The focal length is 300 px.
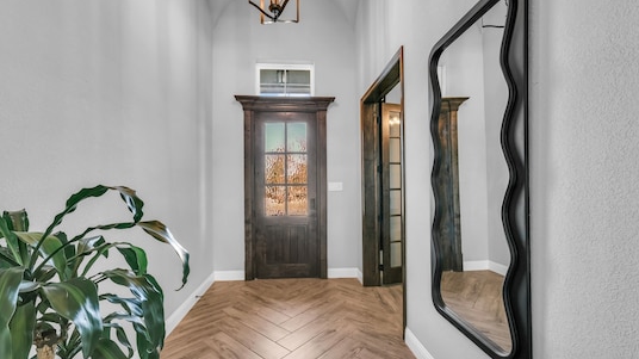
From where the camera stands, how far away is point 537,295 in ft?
3.33

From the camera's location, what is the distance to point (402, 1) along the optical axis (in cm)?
223

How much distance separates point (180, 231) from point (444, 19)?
241 cm

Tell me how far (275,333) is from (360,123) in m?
2.36

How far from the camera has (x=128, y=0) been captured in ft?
5.82

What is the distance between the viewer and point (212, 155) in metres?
3.50

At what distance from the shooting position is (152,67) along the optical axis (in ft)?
6.69

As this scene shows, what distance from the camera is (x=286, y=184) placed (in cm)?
360

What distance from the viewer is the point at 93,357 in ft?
2.14

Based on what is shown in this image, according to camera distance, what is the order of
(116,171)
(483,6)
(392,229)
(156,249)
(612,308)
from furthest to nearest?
(392,229)
(156,249)
(116,171)
(483,6)
(612,308)

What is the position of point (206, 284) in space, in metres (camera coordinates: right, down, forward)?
(-1.24, 1.15, 3.14)

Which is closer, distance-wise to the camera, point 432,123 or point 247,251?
point 432,123

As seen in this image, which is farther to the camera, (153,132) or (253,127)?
(253,127)

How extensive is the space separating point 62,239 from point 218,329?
1748mm

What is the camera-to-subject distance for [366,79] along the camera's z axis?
10.7 feet

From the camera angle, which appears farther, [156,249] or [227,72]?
[227,72]

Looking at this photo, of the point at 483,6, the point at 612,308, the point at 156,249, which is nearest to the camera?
the point at 612,308

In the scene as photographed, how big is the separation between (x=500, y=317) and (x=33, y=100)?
77.7 inches

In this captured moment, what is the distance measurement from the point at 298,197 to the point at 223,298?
1.41 metres

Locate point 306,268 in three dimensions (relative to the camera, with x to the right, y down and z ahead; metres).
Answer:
(-0.16, 1.10, 3.56)

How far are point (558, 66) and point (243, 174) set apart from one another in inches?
121

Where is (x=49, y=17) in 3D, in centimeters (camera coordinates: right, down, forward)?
(-109, -65, 117)

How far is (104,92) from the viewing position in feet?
4.97
